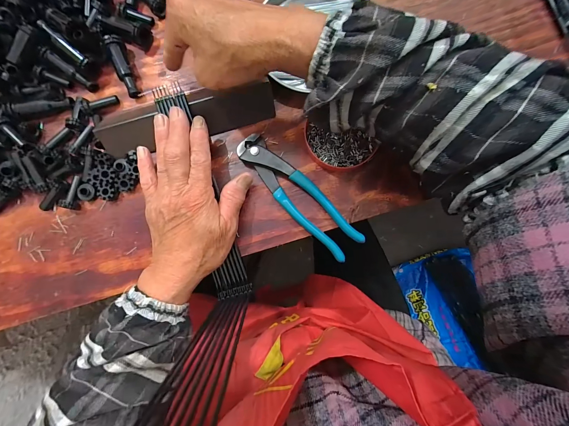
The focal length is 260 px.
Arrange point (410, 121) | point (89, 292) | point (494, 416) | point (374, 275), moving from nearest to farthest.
point (494, 416) < point (410, 121) < point (89, 292) < point (374, 275)

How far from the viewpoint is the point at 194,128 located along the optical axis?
0.262 metres

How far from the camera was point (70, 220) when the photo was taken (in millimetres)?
296

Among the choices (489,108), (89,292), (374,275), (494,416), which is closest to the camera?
(494,416)

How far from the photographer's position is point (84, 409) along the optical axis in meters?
0.194

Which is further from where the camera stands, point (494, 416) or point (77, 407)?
point (77, 407)

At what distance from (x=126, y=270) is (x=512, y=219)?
34.7 cm

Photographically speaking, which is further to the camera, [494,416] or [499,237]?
[499,237]

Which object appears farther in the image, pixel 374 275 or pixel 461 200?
pixel 374 275

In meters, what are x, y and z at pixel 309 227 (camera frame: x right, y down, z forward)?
(0.027, 0.015, 0.277)

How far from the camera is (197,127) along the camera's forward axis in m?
0.262

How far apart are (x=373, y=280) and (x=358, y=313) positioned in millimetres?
92

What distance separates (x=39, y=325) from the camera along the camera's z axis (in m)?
0.665

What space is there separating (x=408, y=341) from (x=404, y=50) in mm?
398

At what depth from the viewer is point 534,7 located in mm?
303

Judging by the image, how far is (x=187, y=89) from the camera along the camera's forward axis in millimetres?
272

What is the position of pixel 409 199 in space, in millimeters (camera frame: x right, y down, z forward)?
(138, -15, 289)

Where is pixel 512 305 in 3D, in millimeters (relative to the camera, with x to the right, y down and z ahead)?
(132, 54, 153)

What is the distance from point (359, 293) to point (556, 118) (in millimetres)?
352

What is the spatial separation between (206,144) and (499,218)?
0.247 meters

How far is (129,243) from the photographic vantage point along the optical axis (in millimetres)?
290

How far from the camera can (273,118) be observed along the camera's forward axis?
29.8 cm

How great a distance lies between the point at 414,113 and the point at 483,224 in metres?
0.090
